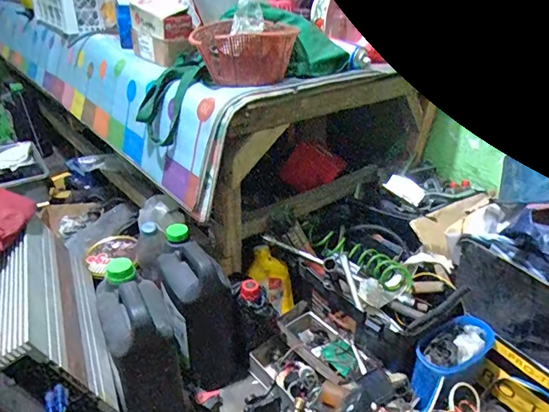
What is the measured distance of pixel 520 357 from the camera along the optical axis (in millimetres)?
848

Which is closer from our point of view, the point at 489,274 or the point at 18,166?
the point at 489,274

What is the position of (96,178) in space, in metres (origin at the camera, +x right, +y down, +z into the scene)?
(-0.614, -0.095, 1.486)

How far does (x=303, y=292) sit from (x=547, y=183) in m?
0.564

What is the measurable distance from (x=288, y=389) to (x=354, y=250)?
1.200 ft

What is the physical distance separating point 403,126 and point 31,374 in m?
1.016

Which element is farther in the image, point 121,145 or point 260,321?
point 121,145

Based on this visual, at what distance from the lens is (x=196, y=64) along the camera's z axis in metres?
0.890

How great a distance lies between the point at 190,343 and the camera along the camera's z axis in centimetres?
88.0

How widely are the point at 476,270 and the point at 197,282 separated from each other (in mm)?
550

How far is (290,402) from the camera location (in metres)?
0.857

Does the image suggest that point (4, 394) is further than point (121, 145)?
No

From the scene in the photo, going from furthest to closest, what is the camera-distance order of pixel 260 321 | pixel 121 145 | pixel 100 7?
pixel 100 7
pixel 121 145
pixel 260 321

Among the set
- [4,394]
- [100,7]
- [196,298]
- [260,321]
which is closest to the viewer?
[4,394]

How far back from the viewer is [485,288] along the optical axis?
862mm

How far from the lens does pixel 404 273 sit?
984mm

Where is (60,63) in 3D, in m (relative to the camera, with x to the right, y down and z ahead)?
(-0.761, -0.505, 1.532)

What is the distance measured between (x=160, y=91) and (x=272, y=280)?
49.5 cm

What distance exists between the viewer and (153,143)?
91.3 centimetres

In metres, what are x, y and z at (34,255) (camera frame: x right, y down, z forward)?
(-0.450, 0.092, 0.808)

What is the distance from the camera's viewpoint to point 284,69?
849mm

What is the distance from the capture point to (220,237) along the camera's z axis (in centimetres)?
99.0

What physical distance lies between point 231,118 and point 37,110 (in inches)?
72.78
